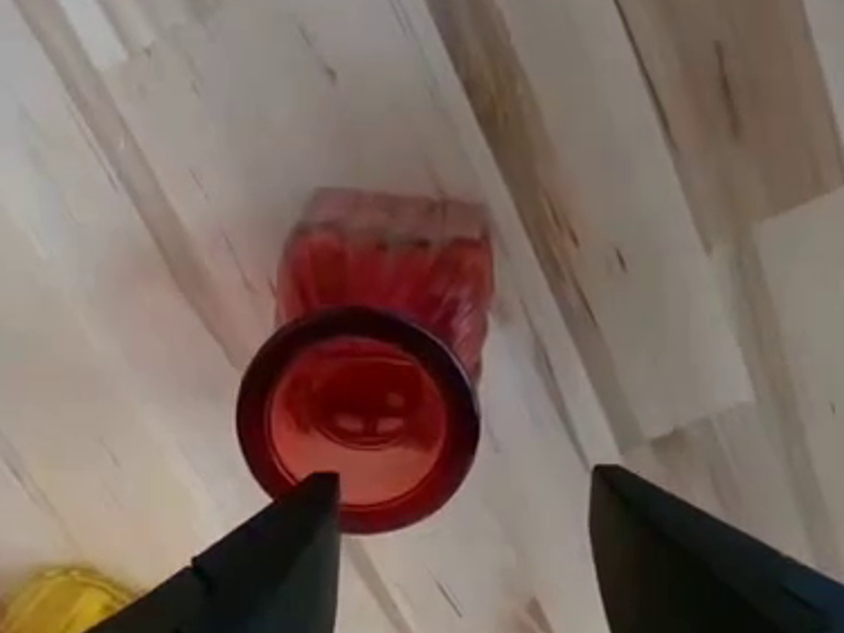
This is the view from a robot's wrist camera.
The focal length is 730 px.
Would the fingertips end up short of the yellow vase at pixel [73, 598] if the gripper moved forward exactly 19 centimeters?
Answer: No
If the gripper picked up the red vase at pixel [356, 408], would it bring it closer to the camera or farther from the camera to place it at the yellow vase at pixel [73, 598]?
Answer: Farther
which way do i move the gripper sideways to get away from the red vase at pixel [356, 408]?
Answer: Right
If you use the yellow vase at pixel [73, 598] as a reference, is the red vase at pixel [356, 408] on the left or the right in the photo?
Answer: Right
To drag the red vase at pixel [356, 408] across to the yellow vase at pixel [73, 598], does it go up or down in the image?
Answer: Down
